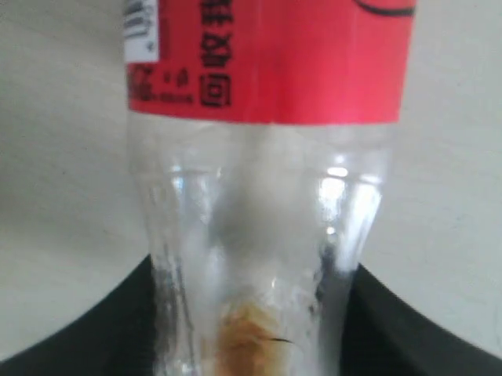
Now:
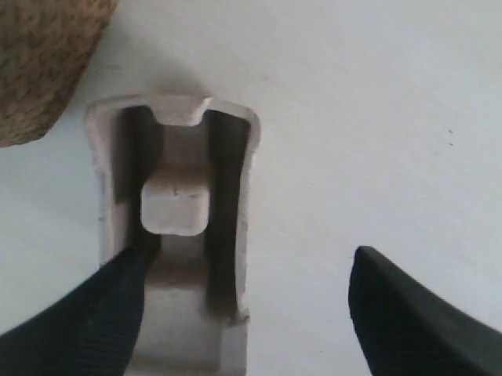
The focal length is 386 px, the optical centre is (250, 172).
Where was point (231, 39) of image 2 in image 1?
out of view
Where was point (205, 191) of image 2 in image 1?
out of view
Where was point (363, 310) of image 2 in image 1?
on the gripper
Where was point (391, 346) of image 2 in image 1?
on the gripper
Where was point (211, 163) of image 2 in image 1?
out of view
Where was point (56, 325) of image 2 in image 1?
on the gripper
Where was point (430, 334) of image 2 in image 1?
on the gripper
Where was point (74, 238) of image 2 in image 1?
out of view
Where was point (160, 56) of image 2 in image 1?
out of view
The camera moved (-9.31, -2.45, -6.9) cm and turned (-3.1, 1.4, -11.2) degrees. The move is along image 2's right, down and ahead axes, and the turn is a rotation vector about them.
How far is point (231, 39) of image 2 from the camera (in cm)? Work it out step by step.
Same point in image 1: out of view, so can't triangulate
Estimated depth ≈ 17.3 cm
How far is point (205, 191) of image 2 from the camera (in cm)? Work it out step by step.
Same point in image 1: out of view, so can't triangulate
Estimated depth ≈ 14.9 cm
